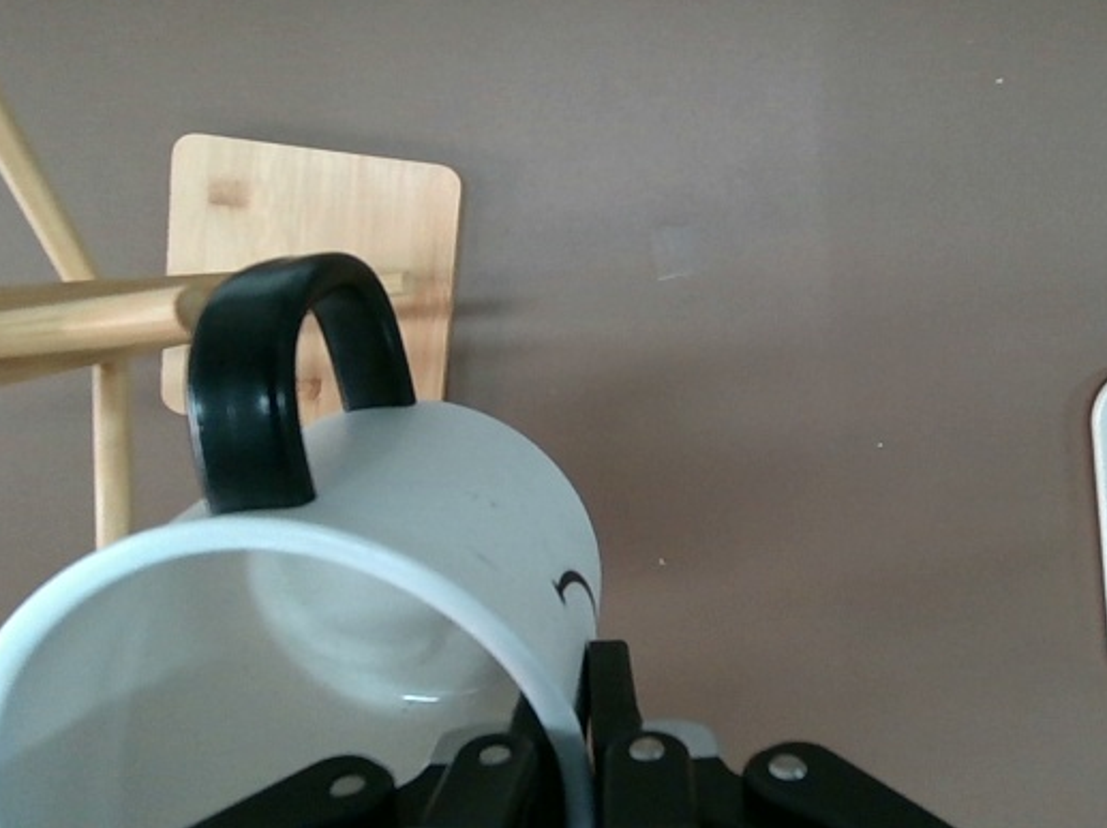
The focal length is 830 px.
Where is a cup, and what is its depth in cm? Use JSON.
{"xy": [210, 623], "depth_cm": 17.6}
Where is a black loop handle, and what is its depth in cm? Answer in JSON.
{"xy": [243, 399], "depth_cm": 12.2}
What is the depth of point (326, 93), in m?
0.471
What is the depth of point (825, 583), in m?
0.530
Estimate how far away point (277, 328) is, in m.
0.126
